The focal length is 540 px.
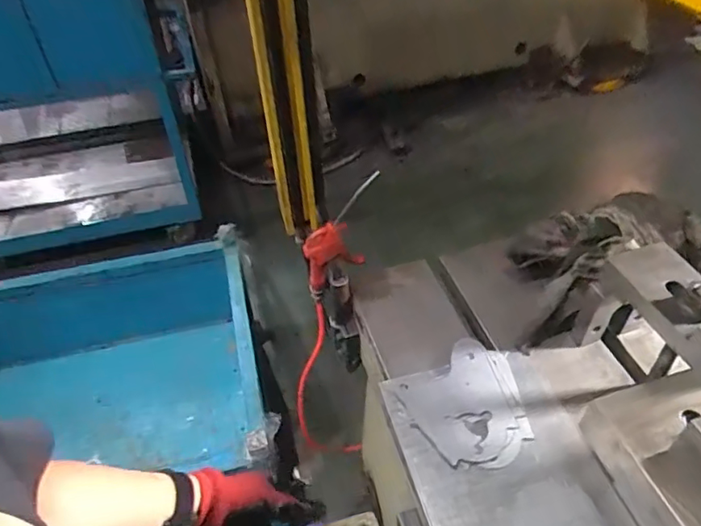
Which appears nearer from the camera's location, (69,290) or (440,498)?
(440,498)

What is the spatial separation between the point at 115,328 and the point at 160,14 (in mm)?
1464

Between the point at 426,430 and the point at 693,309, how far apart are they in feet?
1.02

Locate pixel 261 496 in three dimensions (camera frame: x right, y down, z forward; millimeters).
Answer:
(-93, 245, 566)

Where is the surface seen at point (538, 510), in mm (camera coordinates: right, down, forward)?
(194, 255, 558)

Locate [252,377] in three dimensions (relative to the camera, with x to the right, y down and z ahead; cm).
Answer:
(-25.4, 29.4, 139.4)

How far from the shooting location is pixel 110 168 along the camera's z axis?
8.049 feet

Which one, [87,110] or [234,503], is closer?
[234,503]

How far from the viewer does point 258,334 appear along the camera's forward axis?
6.052ft

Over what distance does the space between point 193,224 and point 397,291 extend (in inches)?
62.01

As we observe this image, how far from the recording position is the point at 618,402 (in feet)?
1.63

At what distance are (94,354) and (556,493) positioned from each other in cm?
152.4

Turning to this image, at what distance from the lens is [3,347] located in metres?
1.62

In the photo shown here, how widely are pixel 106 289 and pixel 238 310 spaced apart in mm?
528

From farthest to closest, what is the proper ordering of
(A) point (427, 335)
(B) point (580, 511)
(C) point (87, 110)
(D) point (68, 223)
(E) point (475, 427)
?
(C) point (87, 110)
(D) point (68, 223)
(A) point (427, 335)
(E) point (475, 427)
(B) point (580, 511)

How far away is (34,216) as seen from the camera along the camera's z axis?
2267 mm

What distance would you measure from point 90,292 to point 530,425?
4.760ft

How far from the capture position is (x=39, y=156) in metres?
2.44

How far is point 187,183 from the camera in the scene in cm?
241.9

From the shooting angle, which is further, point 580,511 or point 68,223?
point 68,223

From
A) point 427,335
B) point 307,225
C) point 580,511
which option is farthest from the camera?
point 307,225

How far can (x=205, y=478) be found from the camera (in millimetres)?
543

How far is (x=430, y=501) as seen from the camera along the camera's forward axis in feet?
1.91
